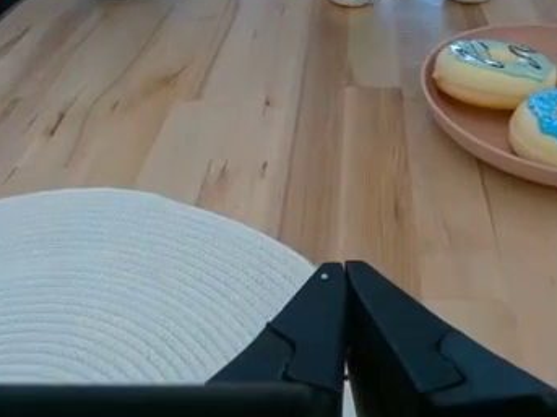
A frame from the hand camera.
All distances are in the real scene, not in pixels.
The straight-line distance between the spot at (83, 103) and the spot at (531, 148) is 32 centimeters.
From the lens, the spot at (531, 148) is about 30 centimeters away.
Subtracting the depth of the spot at (528, 288) from that of the spot at (83, 103) gives 15 centimeters.
Between the spot at (374, 86) and the spot at (544, 247), the more distant from the lens is the spot at (374, 86).
As far as I can tell, the spot at (179, 262) is 28 centimeters from the camera.
Measured point to point, the spot at (544, 247) and the spot at (179, 262) are 20 centimeters apart.
The picture puts the spot at (142, 8) at a depth of 54 centimeters.
The actual distance between the spot at (142, 8) and the spot at (374, 86) is close to 28 centimeters.
